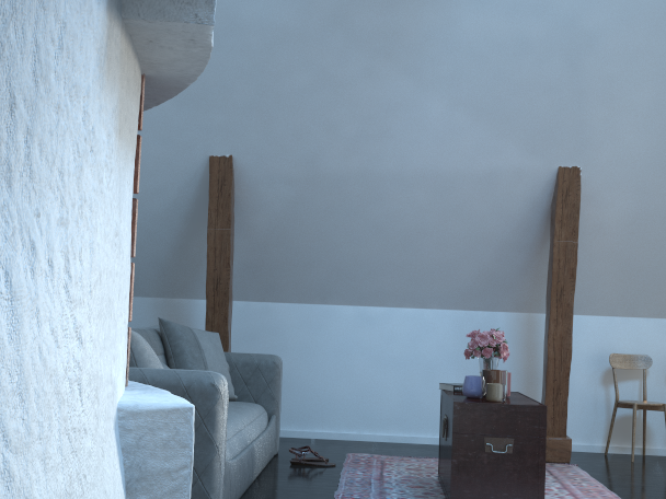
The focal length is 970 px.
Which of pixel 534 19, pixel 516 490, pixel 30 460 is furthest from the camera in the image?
pixel 534 19

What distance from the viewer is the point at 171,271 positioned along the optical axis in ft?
22.5

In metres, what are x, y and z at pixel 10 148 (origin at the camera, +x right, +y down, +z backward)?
(-0.44, -0.14, -1.33)

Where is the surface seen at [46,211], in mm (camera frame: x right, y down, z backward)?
(-420, -55, -1421)

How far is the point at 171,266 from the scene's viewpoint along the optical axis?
6819 mm

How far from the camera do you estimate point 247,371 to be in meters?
5.89

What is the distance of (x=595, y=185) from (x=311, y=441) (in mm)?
2559

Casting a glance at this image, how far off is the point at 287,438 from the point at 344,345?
766 millimetres

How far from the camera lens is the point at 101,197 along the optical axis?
1.67 metres

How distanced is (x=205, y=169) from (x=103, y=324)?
471 cm

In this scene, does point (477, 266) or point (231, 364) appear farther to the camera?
point (477, 266)

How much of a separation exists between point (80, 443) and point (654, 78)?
16.5 feet

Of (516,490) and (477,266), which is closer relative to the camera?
(516,490)

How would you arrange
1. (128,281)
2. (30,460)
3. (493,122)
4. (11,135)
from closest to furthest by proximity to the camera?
(30,460) < (11,135) < (128,281) < (493,122)

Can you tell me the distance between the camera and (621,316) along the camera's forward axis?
6.82 m

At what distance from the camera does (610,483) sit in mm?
5401

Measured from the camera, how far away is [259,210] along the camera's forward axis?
21.3 ft

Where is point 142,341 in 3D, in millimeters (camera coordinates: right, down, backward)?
(-793, 386, -4046)

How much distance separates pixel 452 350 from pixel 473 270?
613mm

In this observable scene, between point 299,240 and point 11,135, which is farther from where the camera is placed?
point 299,240

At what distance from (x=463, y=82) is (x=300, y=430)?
2.71 metres

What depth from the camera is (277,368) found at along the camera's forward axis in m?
5.91

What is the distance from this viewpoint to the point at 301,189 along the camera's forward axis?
20.9ft
